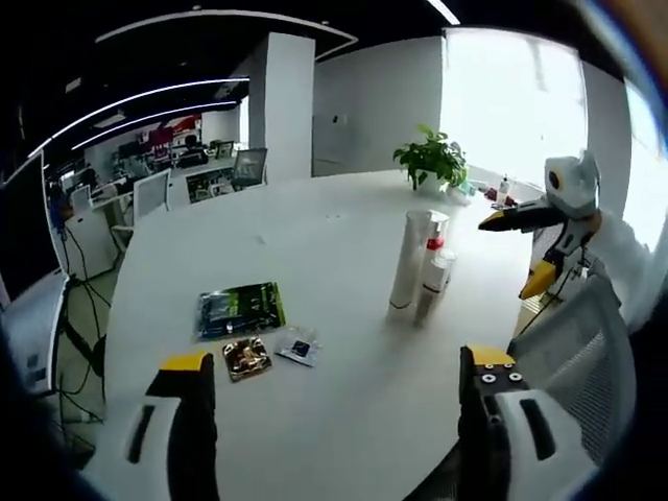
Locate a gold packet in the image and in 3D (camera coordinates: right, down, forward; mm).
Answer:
[246,357], at (-128, 150, 265)

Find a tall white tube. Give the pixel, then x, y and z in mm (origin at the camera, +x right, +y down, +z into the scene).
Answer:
(405, 262), at (90, 16, 284)

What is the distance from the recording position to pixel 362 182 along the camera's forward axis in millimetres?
1209

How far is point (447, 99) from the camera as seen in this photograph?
192.6 cm

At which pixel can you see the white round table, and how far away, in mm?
(313,249), 531 mm

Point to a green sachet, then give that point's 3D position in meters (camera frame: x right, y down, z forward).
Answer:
(239, 310), at (-0.169, 0.103, 0.342)

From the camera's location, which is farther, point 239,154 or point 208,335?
point 239,154

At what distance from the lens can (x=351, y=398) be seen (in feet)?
0.740

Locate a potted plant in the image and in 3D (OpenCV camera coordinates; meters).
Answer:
(431, 159), at (0.457, -0.444, 0.937)

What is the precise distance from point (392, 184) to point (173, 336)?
48.59 inches

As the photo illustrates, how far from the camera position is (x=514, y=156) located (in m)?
1.608

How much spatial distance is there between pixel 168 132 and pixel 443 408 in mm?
5253

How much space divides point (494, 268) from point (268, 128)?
9.433 ft

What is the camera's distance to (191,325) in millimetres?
301

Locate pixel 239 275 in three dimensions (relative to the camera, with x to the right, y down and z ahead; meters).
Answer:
(-0.207, 0.052, 0.431)

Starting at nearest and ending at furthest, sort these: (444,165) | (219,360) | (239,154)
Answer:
(219,360), (444,165), (239,154)

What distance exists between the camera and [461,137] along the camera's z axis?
2015 millimetres

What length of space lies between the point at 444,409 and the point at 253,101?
350.6cm

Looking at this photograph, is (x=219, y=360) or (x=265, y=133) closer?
(x=219, y=360)

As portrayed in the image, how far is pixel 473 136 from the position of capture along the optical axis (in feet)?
6.239

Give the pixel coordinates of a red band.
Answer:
(434, 245)

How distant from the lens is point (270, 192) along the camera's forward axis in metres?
0.983

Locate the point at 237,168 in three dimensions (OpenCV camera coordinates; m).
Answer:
(-1.075, -0.878, 2.073)
